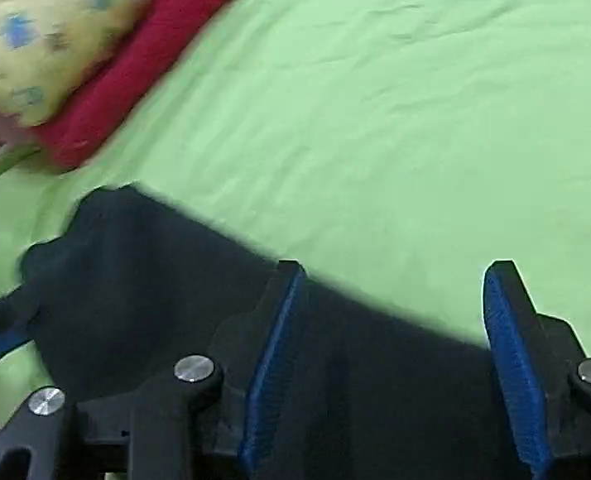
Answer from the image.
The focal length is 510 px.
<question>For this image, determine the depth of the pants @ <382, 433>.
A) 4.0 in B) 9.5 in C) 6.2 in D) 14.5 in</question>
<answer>C</answer>
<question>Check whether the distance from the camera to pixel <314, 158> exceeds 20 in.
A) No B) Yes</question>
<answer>A</answer>
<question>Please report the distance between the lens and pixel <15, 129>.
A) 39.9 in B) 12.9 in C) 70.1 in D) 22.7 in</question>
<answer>D</answer>
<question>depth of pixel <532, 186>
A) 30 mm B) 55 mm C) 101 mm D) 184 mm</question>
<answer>D</answer>
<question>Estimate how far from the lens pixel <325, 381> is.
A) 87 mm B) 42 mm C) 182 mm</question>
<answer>C</answer>
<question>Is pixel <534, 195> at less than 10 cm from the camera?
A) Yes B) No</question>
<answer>B</answer>
